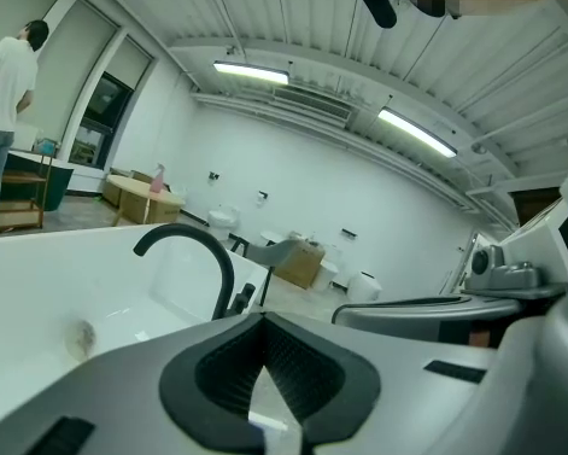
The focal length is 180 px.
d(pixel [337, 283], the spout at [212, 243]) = 11 feet.
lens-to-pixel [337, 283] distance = 11 feet.
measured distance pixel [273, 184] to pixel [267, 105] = 5 feet.
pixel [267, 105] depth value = 9 feet.
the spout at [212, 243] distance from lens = 1 foot.
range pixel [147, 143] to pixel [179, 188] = 3 feet.
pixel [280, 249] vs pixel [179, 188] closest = Pixel [280, 249].
